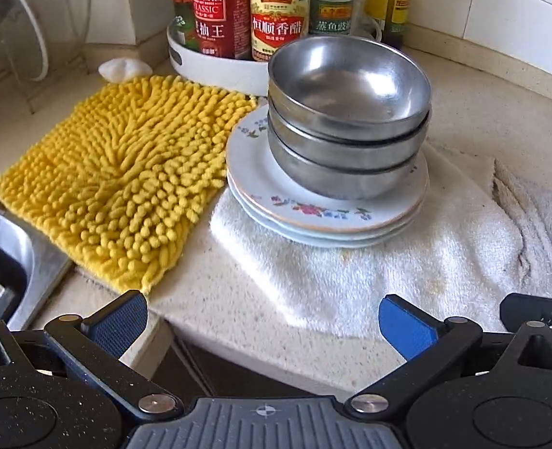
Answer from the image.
1. Identify whichever of the spot at pixel 138,59 and the spot at pixel 407,65 lies farther from the camera.
The spot at pixel 138,59.
2. Need to know the nearer one: the spot at pixel 169,240 or the spot at pixel 454,31.
The spot at pixel 169,240.
3. please estimate depth for the spot at pixel 174,102
I need it in inches.
15.2 in.
4. Compute the depth of the spot at pixel 439,11 in camera coordinates. I need it in inches.
20.8 in.
5. Can you measure the spot at pixel 407,65 to the spot at pixel 439,11, in inches?
17.1 in.
